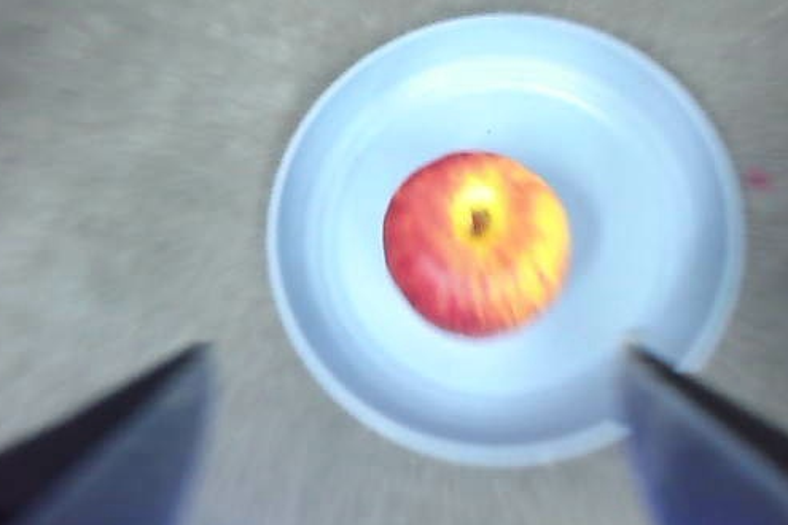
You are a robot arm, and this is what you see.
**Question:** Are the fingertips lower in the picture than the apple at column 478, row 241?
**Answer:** yes

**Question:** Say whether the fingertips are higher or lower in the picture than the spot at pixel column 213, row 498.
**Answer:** higher

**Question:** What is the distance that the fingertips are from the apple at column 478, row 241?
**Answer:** 12.7 centimeters

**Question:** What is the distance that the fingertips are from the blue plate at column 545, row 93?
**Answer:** 23.5 centimeters

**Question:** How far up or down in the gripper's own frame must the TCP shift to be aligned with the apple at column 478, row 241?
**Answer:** 2.7 centimeters down

